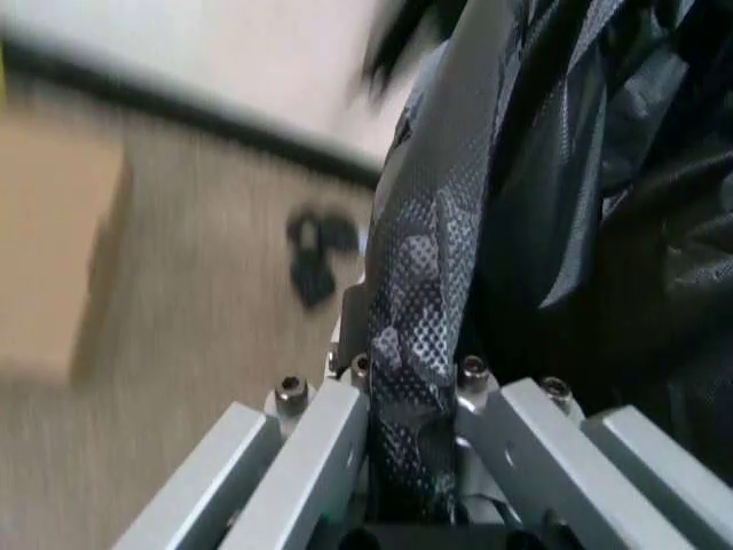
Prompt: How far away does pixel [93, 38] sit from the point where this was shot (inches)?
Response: 15.3

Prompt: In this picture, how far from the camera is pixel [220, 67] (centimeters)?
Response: 42.0

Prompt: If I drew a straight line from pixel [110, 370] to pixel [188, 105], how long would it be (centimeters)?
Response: 24.7

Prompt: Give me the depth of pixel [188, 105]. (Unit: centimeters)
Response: 45.4

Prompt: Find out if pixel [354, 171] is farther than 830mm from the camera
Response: nope

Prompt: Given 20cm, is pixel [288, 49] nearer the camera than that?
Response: nope

